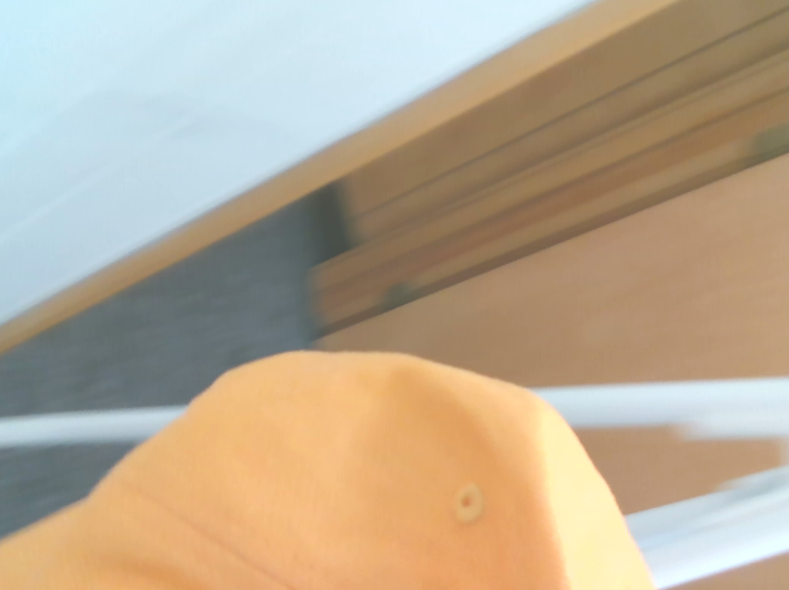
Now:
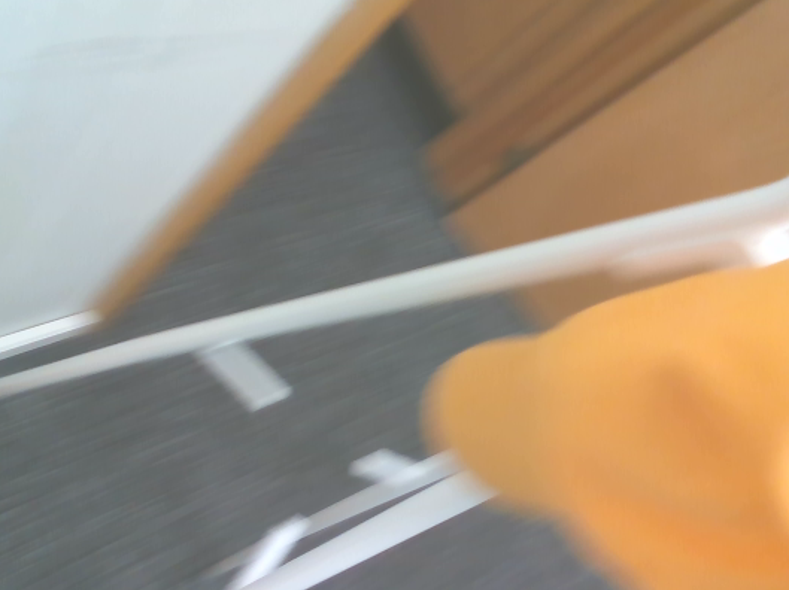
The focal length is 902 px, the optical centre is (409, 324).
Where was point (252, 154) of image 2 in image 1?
[185, 241]
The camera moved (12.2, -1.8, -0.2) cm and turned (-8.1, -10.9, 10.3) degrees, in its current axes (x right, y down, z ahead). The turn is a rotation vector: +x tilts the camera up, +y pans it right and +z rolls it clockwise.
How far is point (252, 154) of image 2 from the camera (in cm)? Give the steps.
In image 1: (185, 241)
Lens distortion: small
Corrected for the turn = (185, 241) rotated by (8.1, 10.9, -10.3) degrees = (335, 141)
Shift in x = 335 − 252 = 83 px
Pixels from centre = 335 − 409 = -74 px
Depth = (focal length × move right − pixels from centre × move ahead) / shift = (902 × 12.2 − (-74) × (-0.2)) / 83 = (11004.4 − 14.8) / 83 = 10989.6 / 83 = 132.4 cm
